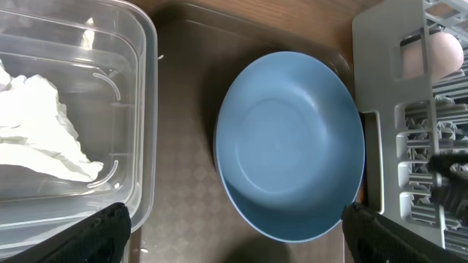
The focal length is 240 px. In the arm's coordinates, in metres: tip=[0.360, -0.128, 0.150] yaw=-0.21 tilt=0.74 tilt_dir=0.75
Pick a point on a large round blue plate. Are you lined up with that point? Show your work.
Large round blue plate: at (292, 146)
Where the gripper would land if lowered straight down: (161, 184)
Error right in the picture ≈ 0.159 m
Error up in the picture ≈ 0.043 m
Picture right, in the arm's axes = (cos(yaw), sin(yaw)) = (cos(-0.21), sin(-0.21)) = (0.978, -0.208)
Picture up, in the arm's axes = (-sin(yaw), cos(yaw)) = (0.208, 0.978)
Move = error right · picture right + error up · picture up = 0.159 · (0.978, -0.208) + 0.043 · (0.208, 0.978) = (0.164, 0.009) m
New position = tip + move = (0.360, -0.128) + (0.164, 0.009) = (0.524, -0.119) m
Distance to move = √(0.164² + 0.009²) = 0.164 m
Lined up (within 0.02 m)? 0.164 ≥ 0.02, so no
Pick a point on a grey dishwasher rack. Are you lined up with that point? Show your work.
Grey dishwasher rack: at (380, 146)
Where the gripper would land if lowered straight down: (161, 184)
Error right in the picture ≈ 0.296 m
Error up in the picture ≈ 0.048 m
Picture right, in the arm's axes = (cos(yaw), sin(yaw)) = (cos(-0.21), sin(-0.21)) = (0.978, -0.208)
Picture up, in the arm's axes = (-sin(yaw), cos(yaw)) = (0.208, 0.978)
Move = error right · picture right + error up · picture up = 0.296 · (0.978, -0.208) + 0.048 · (0.208, 0.978) = (0.299, -0.015) m
New position = tip + move = (0.360, -0.128) + (0.299, -0.015) = (0.659, -0.143) m
Distance to move = √(0.299² + (-0.015)²) = 0.299 m
Lined up (within 0.02 m)? 0.299 ≥ 0.02, so no
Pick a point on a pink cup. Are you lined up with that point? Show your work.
Pink cup: at (436, 53)
Where the gripper would land if lowered straight down: (161, 184)
Error right in the picture ≈ 0.318 m
Error up in the picture ≈ 0.166 m
Picture right, in the arm's axes = (cos(yaw), sin(yaw)) = (cos(-0.21), sin(-0.21)) = (0.978, -0.208)
Picture up, in the arm's axes = (-sin(yaw), cos(yaw)) = (0.208, 0.978)
Move = error right · picture right + error up · picture up = 0.318 · (0.978, -0.208) + 0.166 · (0.208, 0.978) = (0.346, 0.096) m
New position = tip + move = (0.360, -0.128) + (0.346, 0.096) = (0.706, -0.032) m
Distance to move = √(0.346² + 0.096²) = 0.359 m
Lined up (within 0.02 m)? 0.359 ≥ 0.02, so no
